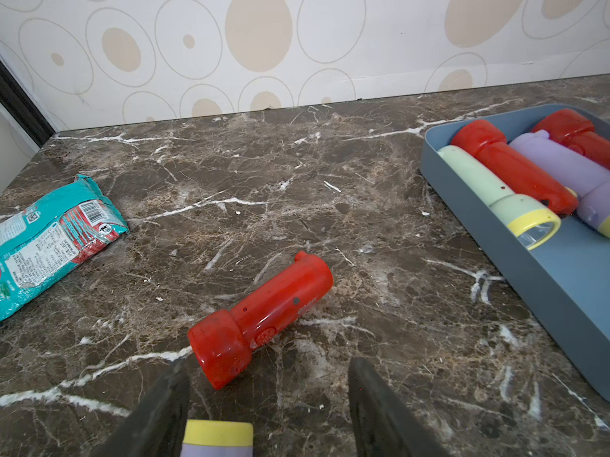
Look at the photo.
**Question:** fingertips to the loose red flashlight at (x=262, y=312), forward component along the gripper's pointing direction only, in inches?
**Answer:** 3.3

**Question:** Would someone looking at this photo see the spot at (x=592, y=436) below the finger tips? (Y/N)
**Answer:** Y

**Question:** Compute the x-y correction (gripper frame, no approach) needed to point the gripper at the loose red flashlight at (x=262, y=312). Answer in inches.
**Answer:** left: 0.2, down: 2.1

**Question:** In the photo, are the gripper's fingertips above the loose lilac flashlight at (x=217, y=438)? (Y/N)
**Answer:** Y

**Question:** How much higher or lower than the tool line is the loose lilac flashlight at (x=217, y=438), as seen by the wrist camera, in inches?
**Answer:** down: 3.0

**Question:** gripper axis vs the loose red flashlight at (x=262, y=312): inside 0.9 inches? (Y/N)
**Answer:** N

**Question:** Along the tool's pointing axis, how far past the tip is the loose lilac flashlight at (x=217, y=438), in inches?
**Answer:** 0.6

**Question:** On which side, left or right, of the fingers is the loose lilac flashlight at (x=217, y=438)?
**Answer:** left

